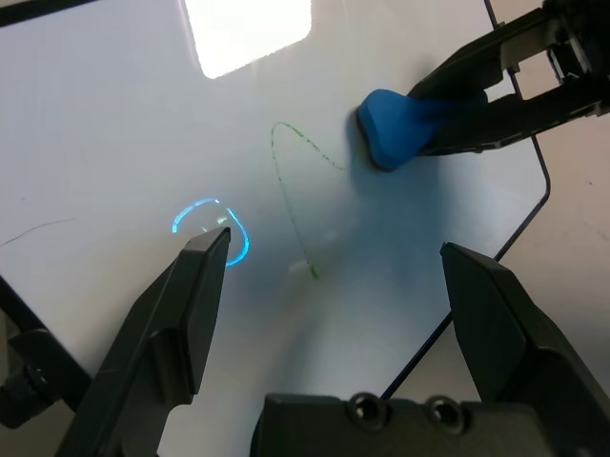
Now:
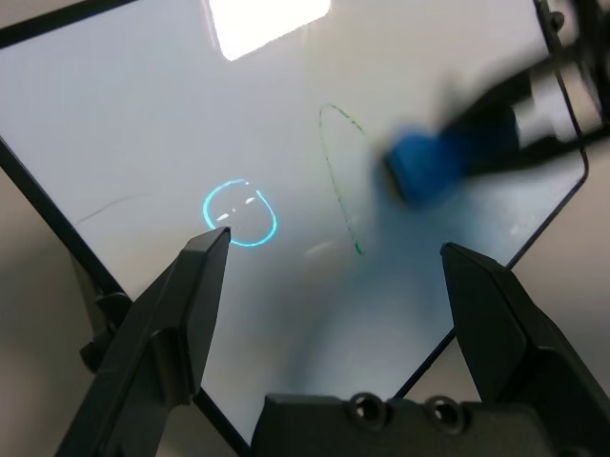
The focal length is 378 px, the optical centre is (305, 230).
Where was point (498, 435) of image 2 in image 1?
on the gripper
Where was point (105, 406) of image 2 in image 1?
on the gripper
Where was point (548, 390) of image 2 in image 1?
on the gripper
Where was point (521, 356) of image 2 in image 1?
on the gripper
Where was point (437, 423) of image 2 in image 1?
on the gripper
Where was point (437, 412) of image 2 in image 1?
on the gripper
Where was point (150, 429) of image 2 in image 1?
on the gripper
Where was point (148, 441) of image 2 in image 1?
on the gripper
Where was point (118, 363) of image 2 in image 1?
on the gripper
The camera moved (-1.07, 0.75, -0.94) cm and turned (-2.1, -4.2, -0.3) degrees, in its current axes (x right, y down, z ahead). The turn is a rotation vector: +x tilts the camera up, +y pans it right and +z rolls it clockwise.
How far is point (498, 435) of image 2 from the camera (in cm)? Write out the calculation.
Match in image 1: it moves with the camera, so can't triangulate
Estimated depth ≈ 5.7 cm
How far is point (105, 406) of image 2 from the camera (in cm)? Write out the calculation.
Match in image 1: it moves with the camera, so can't triangulate
Estimated depth ≈ 6.2 cm
